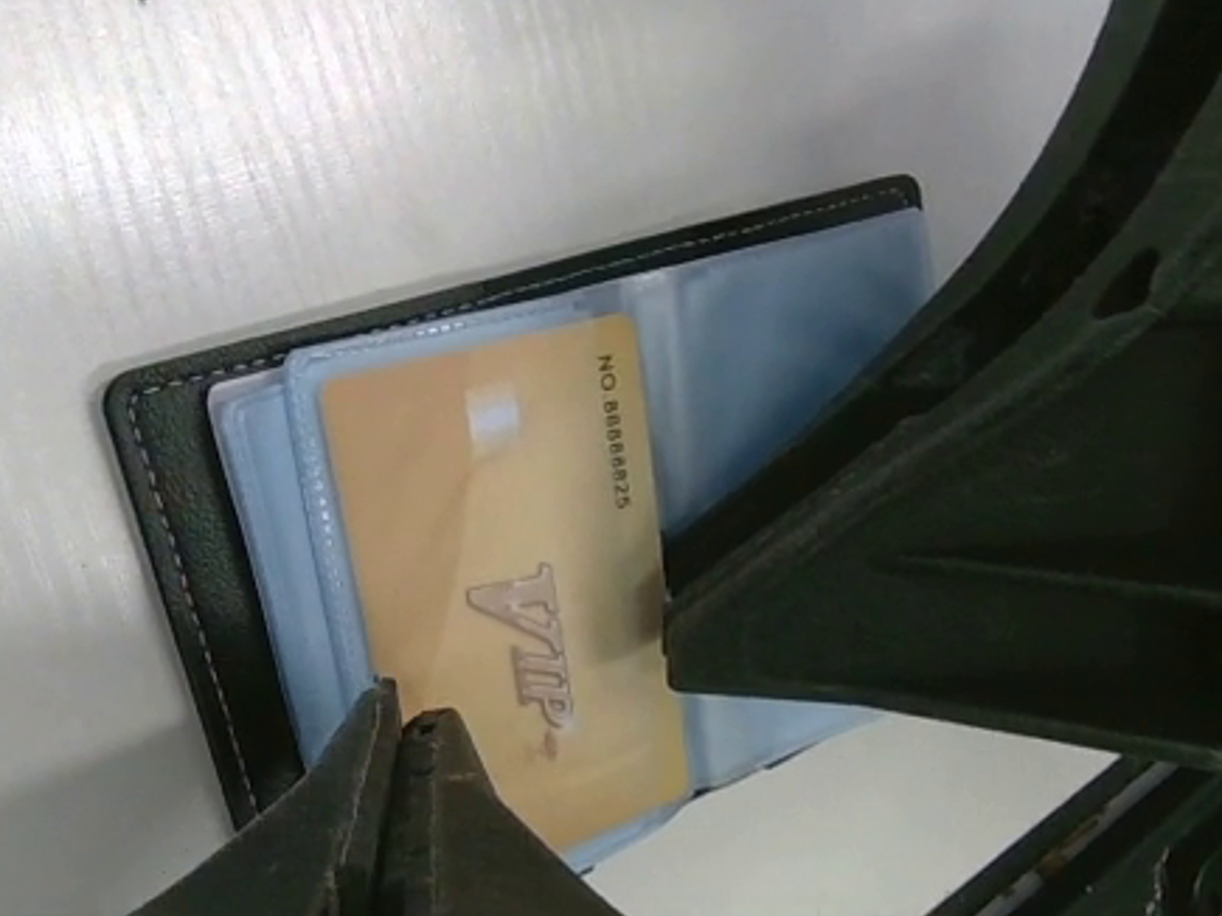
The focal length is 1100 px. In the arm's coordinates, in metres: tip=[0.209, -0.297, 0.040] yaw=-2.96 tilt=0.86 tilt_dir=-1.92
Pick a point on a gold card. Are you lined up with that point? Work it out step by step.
Gold card: at (493, 467)
Spot straight below the gripper: (339, 693)
Offset right in the image: about 0.021 m
Offset up in the image: about 0.035 m
Image right, in the arm's axes = (cos(yaw), sin(yaw)) = (cos(-2.96), sin(-2.96)) = (-0.984, -0.181)
Image up, in the arm's axes = (-sin(yaw), cos(yaw)) = (0.181, -0.984)
Move = offset right * image right + offset up * image up = 0.021 * (-0.984, -0.181) + 0.035 * (0.181, -0.984) = (-0.014, -0.038) m
New position = tip + move = (0.209, -0.297) + (-0.014, -0.038) = (0.195, -0.335) m
Distance to move = sqrt((-0.014)^2 + (-0.038)^2) = 0.040 m
Lined up (within 0.02 m)? 0.040 >= 0.02, so no
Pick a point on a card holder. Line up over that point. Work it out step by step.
Card holder: at (181, 484)
Spot straight below the gripper: (339, 693)
Offset right in the image: about -0.024 m
Offset up in the image: about 0.033 m
Image right, in the arm's axes = (cos(yaw), sin(yaw)) = (cos(-2.96), sin(-2.96)) = (-0.984, -0.181)
Image up, in the arm's axes = (-sin(yaw), cos(yaw)) = (0.181, -0.984)
Move = offset right * image right + offset up * image up = -0.024 * (-0.984, -0.181) + 0.033 * (0.181, -0.984) = (0.030, -0.028) m
New position = tip + move = (0.209, -0.297) + (0.030, -0.028) = (0.239, -0.325) m
Distance to move = sqrt(0.030^2 + (-0.028)^2) = 0.041 m
Lined up already (within 0.02 m)? 0.041 >= 0.02, so no
